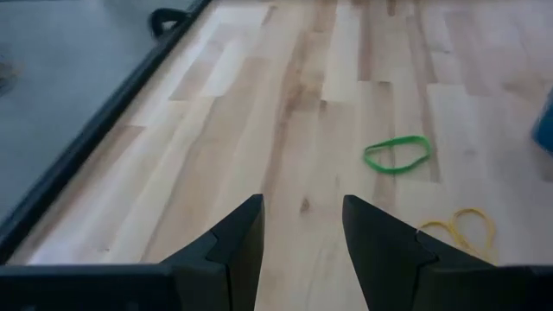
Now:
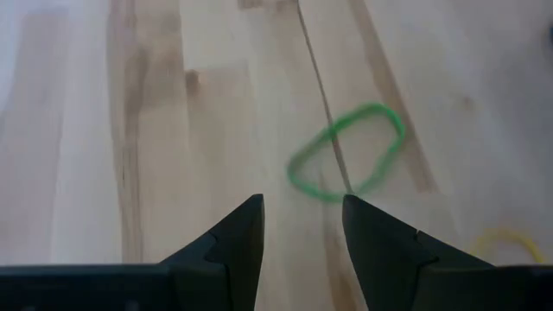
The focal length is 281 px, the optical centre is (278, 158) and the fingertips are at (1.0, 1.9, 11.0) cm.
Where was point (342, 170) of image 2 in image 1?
[392, 160]
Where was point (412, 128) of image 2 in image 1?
[436, 153]
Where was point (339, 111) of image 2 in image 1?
[398, 135]
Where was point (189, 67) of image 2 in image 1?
[323, 98]
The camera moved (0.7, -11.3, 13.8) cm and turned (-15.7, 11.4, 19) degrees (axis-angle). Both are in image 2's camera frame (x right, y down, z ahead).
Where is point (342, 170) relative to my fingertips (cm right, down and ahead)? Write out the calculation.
Match in image 1: (392, 160)
Lens distortion: small
Corrected for the turn = (392, 160) rotated by (15.7, -11.4, -19) degrees = (318, 56)
Parallax in y = 56 - 170 = -114 px
Pixels from centre = 56 - 158 = -102 px
Depth = (focal length · move down - pixels from centre · move ahead) / parallax = (281 · (-11.3) - (-102) · 13.8) / (-114) = (-3175.3 - (-1407.6)) / (-114) = -1767.7 / (-114) = 15.5 cm
Right of the camera = (x - centre x) · depth / focal length = (342 - 278) · 15.5 / 281 = 3.5 cm
Down from the camera = (y - centre y) · depth / focal length = (170 - 158) · 15.5 / 281 = 0.7 cm
Offset = (right, down, depth) - fingertips = (3.5, 0.7, 15.5) - (1.0, 1.9, 11.0) = (2.5, -1.2, 4.5) cm
Is that point where the fingertips would close? no
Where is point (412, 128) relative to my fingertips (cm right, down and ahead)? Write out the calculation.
Match in image 1: (436, 153)
Lens distortion: small
Corrected for the turn = (436, 153) rotated by (15.7, -11.4, -19) degrees = (355, 36)
Parallax in y = 36 - 128 = -92 px
Pixels from centre = 36 - 158 = -122 px
Depth = (focal length · move down - pixels from centre · move ahead) / parallax = (281 · (-11.3) - (-122) · 13.8) / (-92) = (-3175.3 - (-1683.6)) / (-92) = -1491.7 / (-92) = 16.2 cm
Right of the camera = (x - centre x) · depth / focal length = (412 - 278) · 16.2 / 281 = 7.7 cm
Down from the camera = (y - centre y) · depth / focal length = (128 - 158) · 16.2 / 281 = -1.7 cm
Offset = (right, down, depth) - fingertips = (7.7, -1.7, 16.2) - (1.0, 1.9, 11.0) = (6.7, -3.6, 5.2) cm
Is that point where the fingertips would close? no
